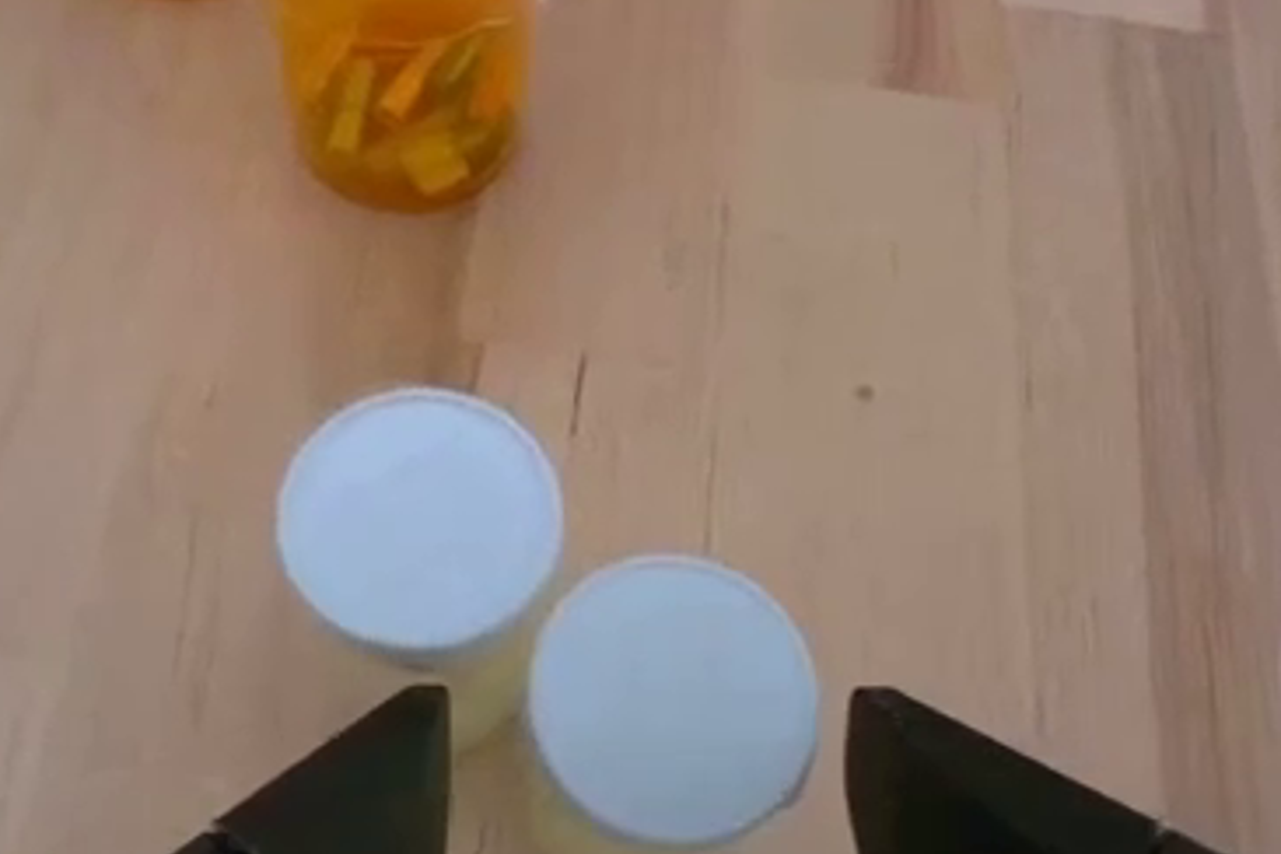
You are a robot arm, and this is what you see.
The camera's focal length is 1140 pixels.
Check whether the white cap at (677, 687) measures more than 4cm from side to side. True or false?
False
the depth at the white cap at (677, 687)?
About 100mm
